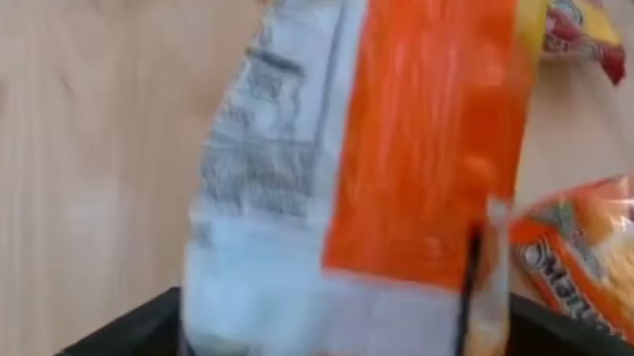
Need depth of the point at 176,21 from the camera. It's about 25.7 cm away.
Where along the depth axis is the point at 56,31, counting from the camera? The depth is 23.8 cm.
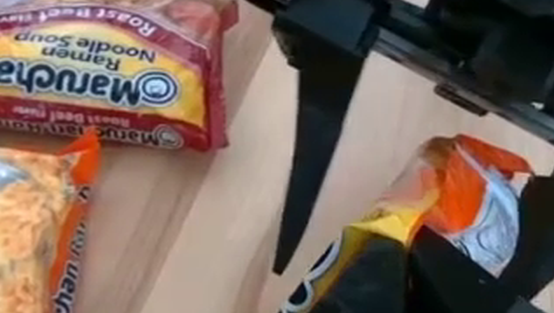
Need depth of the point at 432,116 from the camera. It's about 34.3 cm away.
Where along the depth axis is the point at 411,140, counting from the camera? The depth is 32.9 cm.
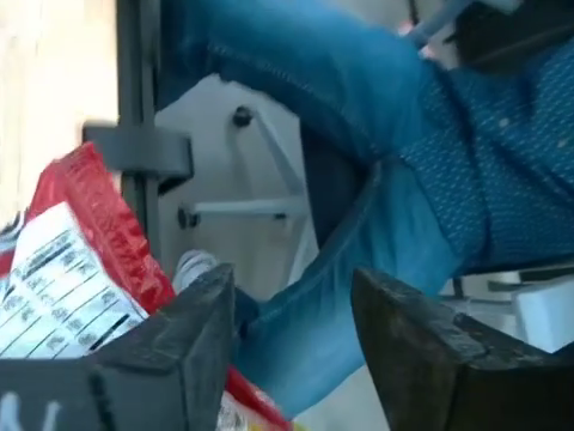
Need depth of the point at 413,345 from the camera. It's about 7.3 cm away.
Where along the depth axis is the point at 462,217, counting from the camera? The depth is 57.9 cm.
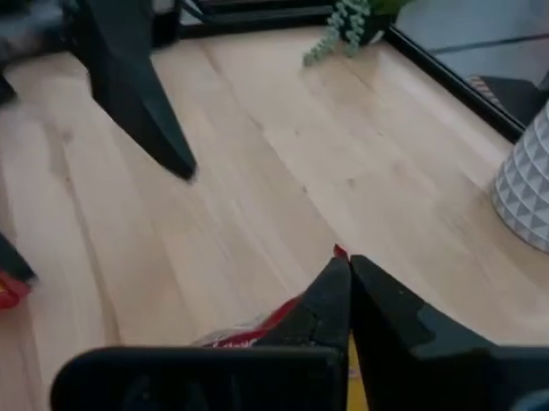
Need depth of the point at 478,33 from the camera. It's about 270.6 cm away.
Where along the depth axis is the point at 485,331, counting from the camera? The depth is 28.3 cm.
